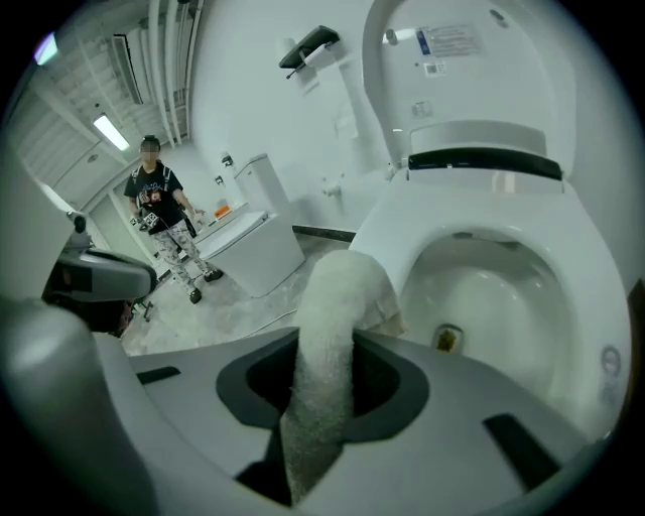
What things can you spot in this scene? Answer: I can see two toilets, a white cloth, a toilet paper holder with paper, a person, ceiling lights and parts of a grey gripper.
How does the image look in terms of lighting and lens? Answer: It's a wide fisheye view with dark corners, lit by bright ceiling lights and with a slightly greenish tint.
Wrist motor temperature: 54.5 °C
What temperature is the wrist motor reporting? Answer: The wrist motor is reporting 54.5 °C.
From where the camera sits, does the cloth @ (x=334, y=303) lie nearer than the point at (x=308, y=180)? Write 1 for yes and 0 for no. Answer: 1
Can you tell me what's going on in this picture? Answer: A gripper holds a white fuzzy cloth beside an open toilet, while a person in a black T-shirt stands in the background near another toilet.
